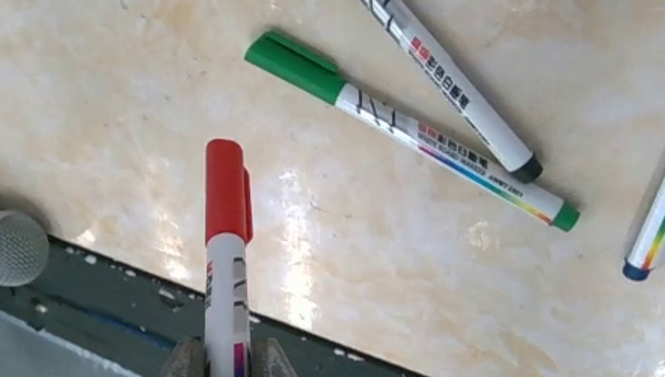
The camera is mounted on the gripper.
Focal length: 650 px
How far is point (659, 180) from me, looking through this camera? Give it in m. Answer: 0.236 m
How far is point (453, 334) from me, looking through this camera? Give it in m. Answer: 0.319 m
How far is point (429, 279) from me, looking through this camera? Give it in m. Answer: 0.307 m
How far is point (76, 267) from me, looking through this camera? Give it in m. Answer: 0.439 m
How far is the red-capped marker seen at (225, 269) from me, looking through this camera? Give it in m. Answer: 0.157 m
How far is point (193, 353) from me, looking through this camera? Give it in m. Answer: 0.119 m
